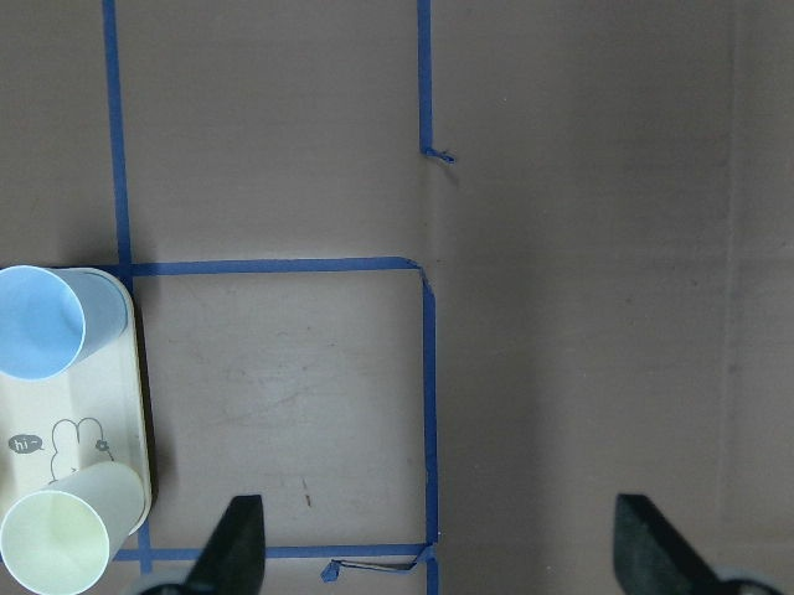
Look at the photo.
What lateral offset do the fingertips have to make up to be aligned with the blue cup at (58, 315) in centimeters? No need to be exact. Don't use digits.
Left twenty-eight centimetres
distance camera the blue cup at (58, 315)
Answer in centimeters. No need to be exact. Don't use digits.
Forty-five centimetres
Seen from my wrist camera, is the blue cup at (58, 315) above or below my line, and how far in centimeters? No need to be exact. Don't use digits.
Up one centimetre
